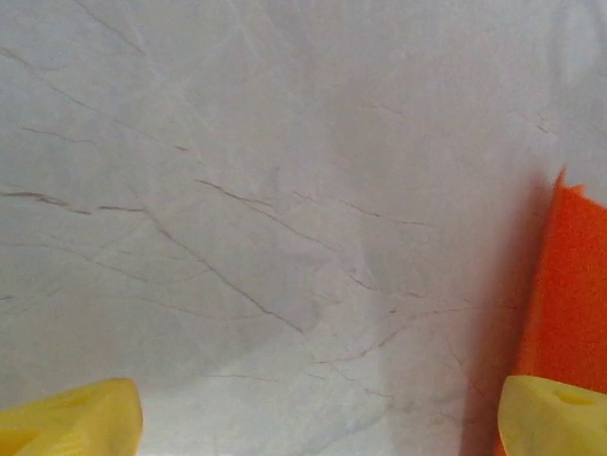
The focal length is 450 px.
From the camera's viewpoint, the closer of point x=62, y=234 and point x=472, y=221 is point x=62, y=234.
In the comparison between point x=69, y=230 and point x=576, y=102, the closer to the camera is point x=69, y=230.
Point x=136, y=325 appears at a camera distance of 11.1 cm.
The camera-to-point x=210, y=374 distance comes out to 12.3 cm.
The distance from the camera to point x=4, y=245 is 9.5 cm.
